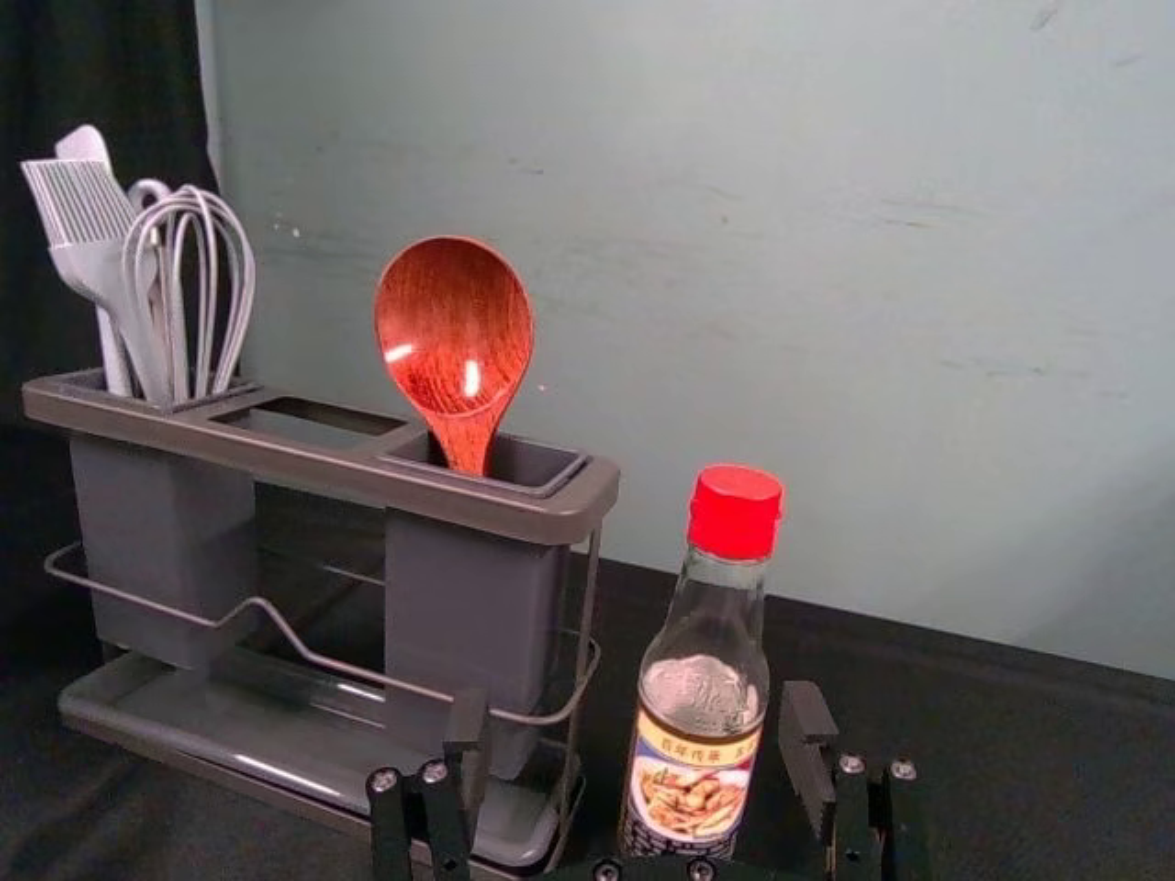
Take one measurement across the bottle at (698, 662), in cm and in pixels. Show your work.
Physical size: about 4.2 cm
Endpoints: (646, 655), (767, 672)
Size in the image = sqrt((767 - 646)^2 + (672 - 655)^2) = 122 px
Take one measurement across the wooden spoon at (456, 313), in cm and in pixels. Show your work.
Physical size: about 6.6 cm
Endpoints: (418, 410), (484, 247)
Size in the image = sqrt((484 - 418)^2 + (410 - 247)^2) = 176 px
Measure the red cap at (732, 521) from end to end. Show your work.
Physical size: about 3.1 cm
Endpoints: (724, 556), (747, 467)
Size in the image = sqrt((747 - 724)^2 + (556 - 467)^2) = 92 px
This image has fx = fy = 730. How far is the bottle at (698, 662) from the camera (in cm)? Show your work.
Distance = focal length * physical size / size in the image = 730 * 4.2 / 122 = 25.1 cm
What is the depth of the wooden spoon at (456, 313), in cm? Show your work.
Distance = focal length * physical size / size in the image = 730 * 6.6 / 176 = 27.4 cm
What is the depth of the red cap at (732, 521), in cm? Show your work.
Distance = focal length * physical size / size in the image = 730 * 3.1 / 92 = 24.6 cm
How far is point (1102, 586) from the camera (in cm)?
74.2
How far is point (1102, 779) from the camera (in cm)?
37.2
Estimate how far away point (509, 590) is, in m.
0.240
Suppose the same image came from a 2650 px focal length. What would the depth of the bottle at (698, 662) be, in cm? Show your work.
Distance = focal length * physical size / size in the image = 2650 * 4.2 / 122 = 91.2 cm
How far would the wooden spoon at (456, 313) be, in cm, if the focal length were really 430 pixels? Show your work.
Distance = focal length * physical size / size in the image = 430 * 6.6 / 176 = 16.1 cm
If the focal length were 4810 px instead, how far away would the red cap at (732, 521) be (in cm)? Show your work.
Distance = focal length * physical size / size in the image = 4810 * 3.1 / 92 = 162.1 cm
